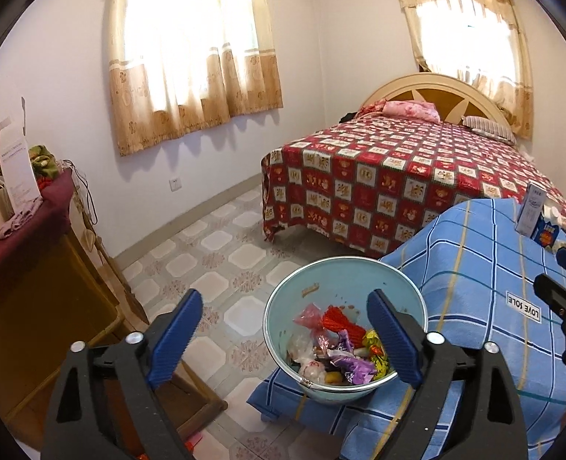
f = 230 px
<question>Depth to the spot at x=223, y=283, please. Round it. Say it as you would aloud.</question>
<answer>one hundred sixteen centimetres</answer>
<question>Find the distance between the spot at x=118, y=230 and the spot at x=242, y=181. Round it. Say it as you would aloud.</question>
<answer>one hundred seventeen centimetres</answer>
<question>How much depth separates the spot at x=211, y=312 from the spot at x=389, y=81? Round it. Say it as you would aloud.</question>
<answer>one hundred centimetres</answer>
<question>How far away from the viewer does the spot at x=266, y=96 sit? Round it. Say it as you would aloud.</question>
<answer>one hundred eighty-three centimetres</answer>
